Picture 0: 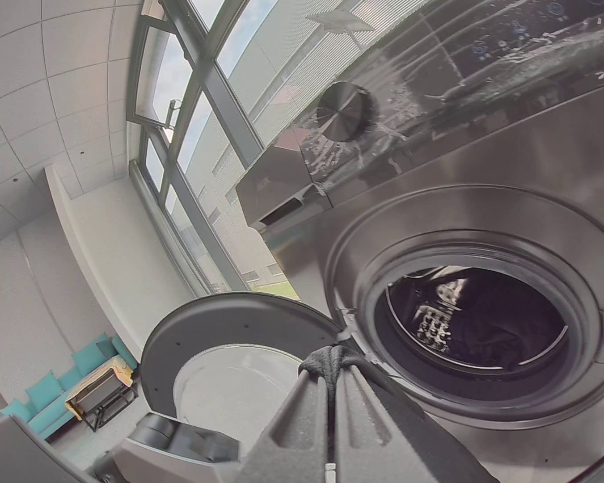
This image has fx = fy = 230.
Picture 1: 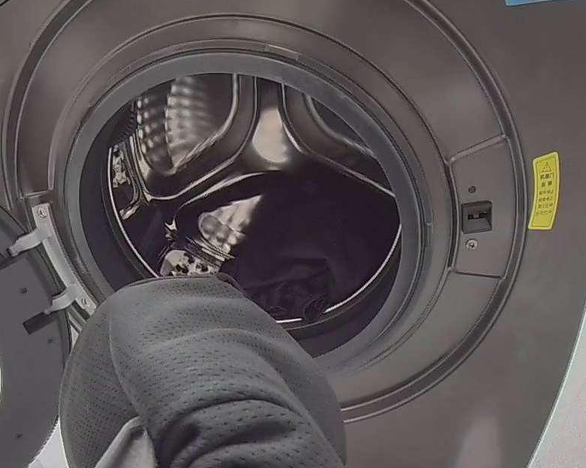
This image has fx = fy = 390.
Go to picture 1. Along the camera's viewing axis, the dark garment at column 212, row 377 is 3.2 in out.
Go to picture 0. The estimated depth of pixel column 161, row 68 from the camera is 69.6 in.
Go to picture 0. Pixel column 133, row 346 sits 92.9 in from the camera.
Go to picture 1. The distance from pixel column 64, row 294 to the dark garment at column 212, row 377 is 13.9 in.
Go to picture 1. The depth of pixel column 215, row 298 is 4.8 in.
